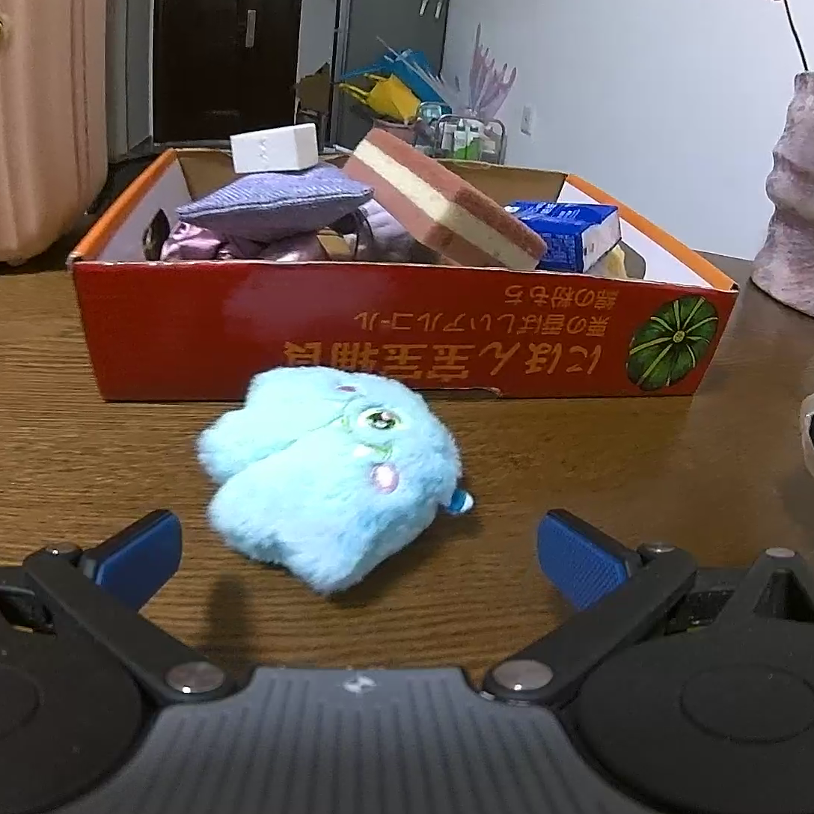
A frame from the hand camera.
Q: Would the camera flash's light be stronger by the time it reached the fluffy blue plush toy than at the blue tissue pack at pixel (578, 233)?
A: yes
Q: With col = 1 - int(2 * x / width), which index would the blue tissue pack get, column 1 or column 0?
A: column 0
Q: If the arm must approach the blue tissue pack from the side without crossing over the fluffy blue plush toy in the image, should it come from the left or right?
A: right
Q: Scanning the photo from top to bottom, do you reach the blue tissue pack after the fluffy blue plush toy?
A: no
Q: Measuring in pixels up from the bottom edge of the photo, is the blue tissue pack at a greater height than the fluffy blue plush toy?
A: yes
